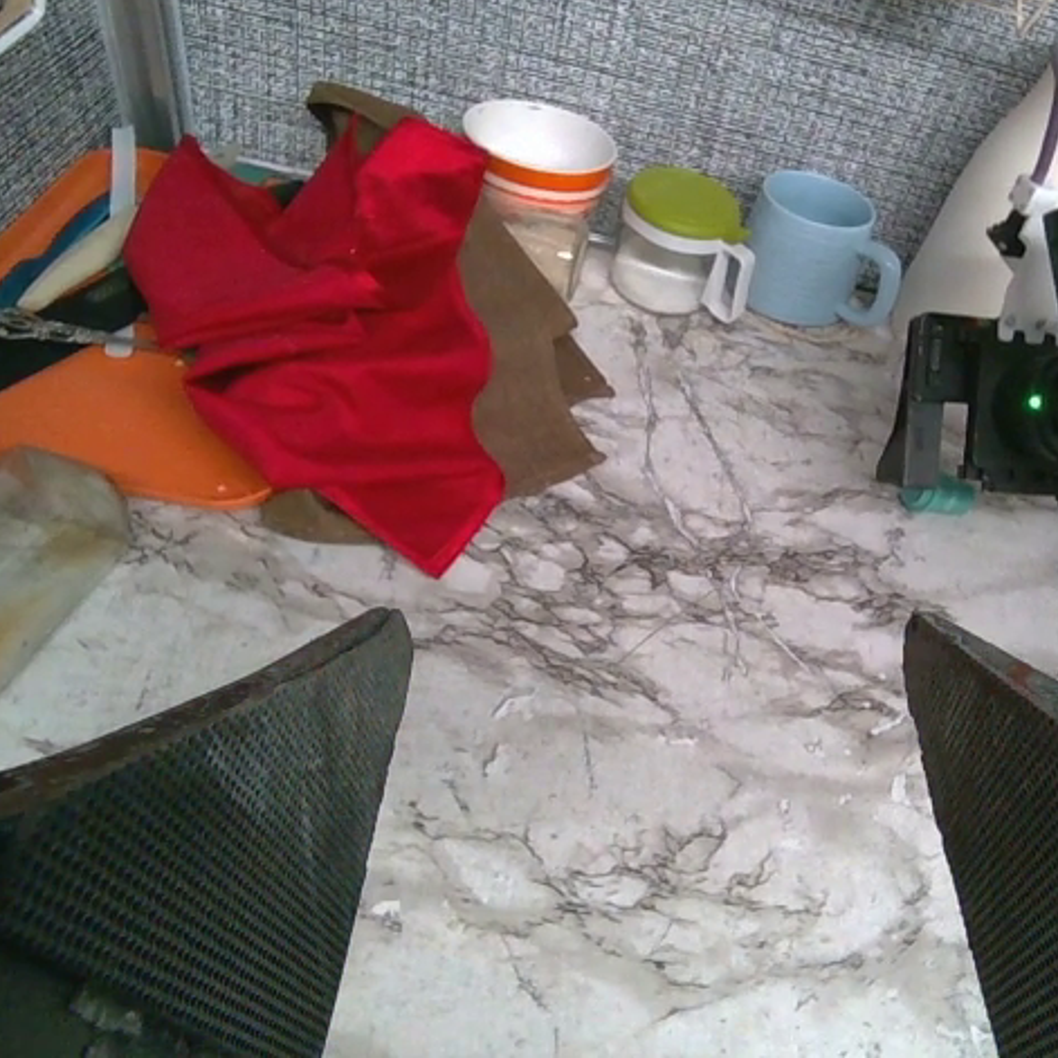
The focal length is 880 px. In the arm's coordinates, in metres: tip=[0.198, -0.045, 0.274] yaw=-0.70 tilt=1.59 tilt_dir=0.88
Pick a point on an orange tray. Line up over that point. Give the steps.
Orange tray: at (120, 416)
Where the gripper would land: (484, 1002)
Error right in the picture ≈ -0.237 m
Error up in the picture ≈ 0.275 m
Picture right, in the arm's axes = (cos(yaw), sin(yaw)) = (cos(-0.70), sin(-0.70)) = (0.765, -0.644)
Picture up, in the arm's axes = (-sin(yaw), cos(yaw)) = (0.644, 0.765)
Move = error right × picture right + error up × picture up = -0.237 × (0.765, -0.644) + 0.275 × (0.644, 0.765) = (-0.004, 0.363) m
Goal = tip + move = (0.198, -0.045) + (-0.004, 0.363) = (0.194, 0.318) m
Length of the move = √((-0.004)² + 0.363²) = 0.363 m
Already lined up (within 0.02 m)? 0.363 ≥ 0.02, so no
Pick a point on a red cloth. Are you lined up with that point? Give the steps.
Red cloth: at (326, 317)
Where the gripper would land: (484, 1002)
Error right in the picture ≈ -0.138 m
Error up in the picture ≈ 0.332 m
Picture right, in the arm's axes = (cos(yaw), sin(yaw)) = (cos(-0.70), sin(-0.70)) = (0.765, -0.644)
Picture up, in the arm's axes = (-sin(yaw), cos(yaw)) = (0.644, 0.765)
Move = error right × picture right + error up × picture up = -0.138 × (0.765, -0.644) + 0.332 × (0.644, 0.765) = (0.108, 0.343) m
Goal = tip + move = (0.198, -0.045) + (0.108, 0.343) = (0.306, 0.298) m
Length of the move = √(0.108² + 0.343²) = 0.360 m
Lined up (within 0.02 m)? 0.360 ≥ 0.02, so no
